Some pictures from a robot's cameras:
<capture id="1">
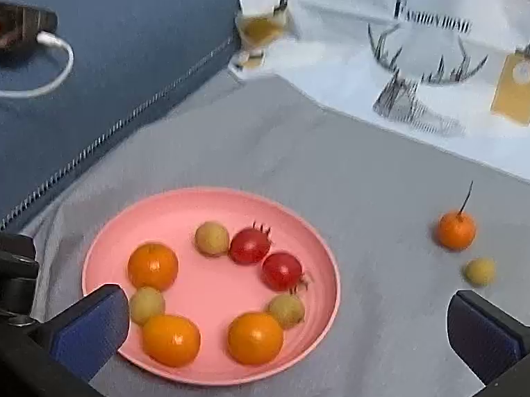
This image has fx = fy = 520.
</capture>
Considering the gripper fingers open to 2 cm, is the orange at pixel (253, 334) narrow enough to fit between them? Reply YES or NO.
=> NO.
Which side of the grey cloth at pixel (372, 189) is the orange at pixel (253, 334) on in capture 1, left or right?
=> Left.
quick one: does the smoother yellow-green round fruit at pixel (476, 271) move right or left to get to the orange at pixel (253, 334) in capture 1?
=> Left.
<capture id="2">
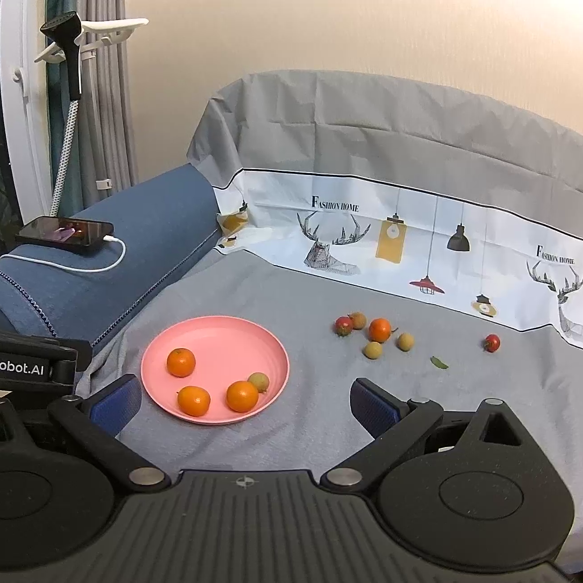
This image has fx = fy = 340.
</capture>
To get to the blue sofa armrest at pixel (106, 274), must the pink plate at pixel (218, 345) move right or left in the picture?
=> Left.
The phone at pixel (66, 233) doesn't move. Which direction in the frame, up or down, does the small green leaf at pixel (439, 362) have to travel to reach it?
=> Up.
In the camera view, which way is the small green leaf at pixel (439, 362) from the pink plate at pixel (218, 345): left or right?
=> Right.
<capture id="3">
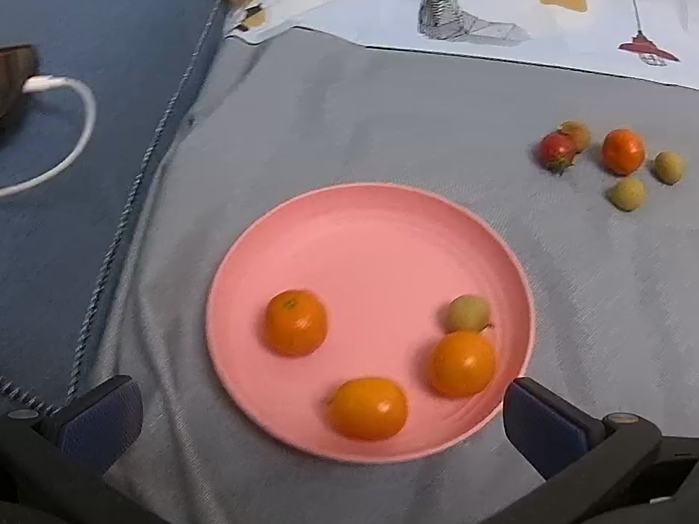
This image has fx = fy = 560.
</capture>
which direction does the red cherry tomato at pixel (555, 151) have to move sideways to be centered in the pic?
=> Left.
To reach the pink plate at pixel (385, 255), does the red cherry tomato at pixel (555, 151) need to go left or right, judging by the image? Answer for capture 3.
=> Left.
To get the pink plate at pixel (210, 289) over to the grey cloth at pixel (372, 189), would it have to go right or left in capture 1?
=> Right.
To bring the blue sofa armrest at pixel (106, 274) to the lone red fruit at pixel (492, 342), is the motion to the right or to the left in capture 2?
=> Right.
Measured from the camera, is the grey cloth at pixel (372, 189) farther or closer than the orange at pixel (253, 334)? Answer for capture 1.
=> Farther.
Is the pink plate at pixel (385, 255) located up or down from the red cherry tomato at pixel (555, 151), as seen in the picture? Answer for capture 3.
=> Down.
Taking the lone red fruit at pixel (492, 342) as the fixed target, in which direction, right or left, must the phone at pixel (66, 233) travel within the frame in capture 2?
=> Right.
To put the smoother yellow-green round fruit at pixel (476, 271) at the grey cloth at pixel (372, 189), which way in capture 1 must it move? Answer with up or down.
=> Up.
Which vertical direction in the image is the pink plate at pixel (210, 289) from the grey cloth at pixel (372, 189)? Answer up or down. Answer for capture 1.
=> Down.
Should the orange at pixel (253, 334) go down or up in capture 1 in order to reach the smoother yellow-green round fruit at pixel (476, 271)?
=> Up.
